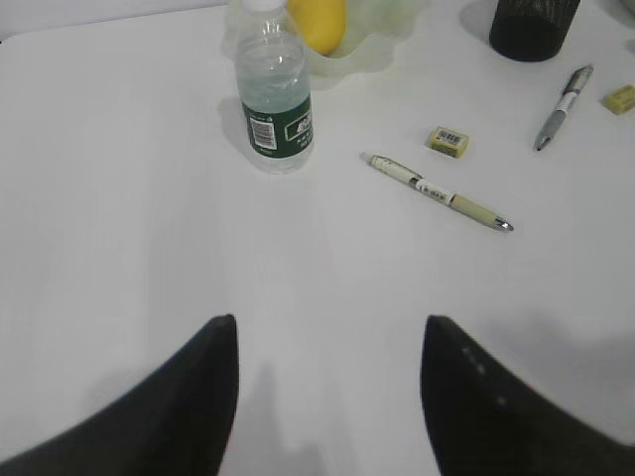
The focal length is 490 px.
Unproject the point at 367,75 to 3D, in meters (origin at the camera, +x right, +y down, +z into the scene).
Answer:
(0.054, -0.157, 0.532)

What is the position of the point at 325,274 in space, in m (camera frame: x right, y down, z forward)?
(0.007, 0.044, 0.391)

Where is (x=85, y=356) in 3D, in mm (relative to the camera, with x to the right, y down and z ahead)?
(-170, 100, 360)

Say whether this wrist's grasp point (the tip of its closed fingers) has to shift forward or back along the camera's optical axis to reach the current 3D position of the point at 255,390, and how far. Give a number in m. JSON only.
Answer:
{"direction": "forward", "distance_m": 0.220}

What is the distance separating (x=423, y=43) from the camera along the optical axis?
56.0 centimetres

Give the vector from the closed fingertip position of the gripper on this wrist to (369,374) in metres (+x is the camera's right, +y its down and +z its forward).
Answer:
(0.034, 0.073, 0.223)

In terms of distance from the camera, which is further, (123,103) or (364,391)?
(123,103)

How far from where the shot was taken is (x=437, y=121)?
486mm

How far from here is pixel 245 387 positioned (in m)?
0.34

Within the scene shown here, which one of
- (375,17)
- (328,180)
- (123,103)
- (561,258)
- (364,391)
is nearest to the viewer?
(364,391)

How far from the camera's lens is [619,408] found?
32.4cm

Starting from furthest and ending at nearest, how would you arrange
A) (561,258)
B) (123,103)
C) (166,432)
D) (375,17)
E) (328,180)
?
(375,17) > (123,103) > (328,180) > (561,258) > (166,432)

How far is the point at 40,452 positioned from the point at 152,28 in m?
0.62

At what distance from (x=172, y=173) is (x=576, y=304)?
1.182 ft

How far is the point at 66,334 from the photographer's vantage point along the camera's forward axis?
37.0cm

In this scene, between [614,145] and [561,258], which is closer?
[561,258]

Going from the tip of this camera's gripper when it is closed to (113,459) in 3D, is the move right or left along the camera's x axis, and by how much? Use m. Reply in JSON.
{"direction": "left", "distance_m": 0.029}

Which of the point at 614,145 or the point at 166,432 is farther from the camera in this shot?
the point at 614,145

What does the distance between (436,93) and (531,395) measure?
18.31 inches

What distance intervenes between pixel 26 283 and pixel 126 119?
19.3cm

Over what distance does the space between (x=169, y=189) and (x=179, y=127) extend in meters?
0.08

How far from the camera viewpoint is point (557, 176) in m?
0.44

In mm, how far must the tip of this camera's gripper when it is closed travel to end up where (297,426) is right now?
229

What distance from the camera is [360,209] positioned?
1.402 feet

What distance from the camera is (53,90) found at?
539 mm

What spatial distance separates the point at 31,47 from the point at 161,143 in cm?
24.9

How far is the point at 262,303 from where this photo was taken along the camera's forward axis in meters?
0.38
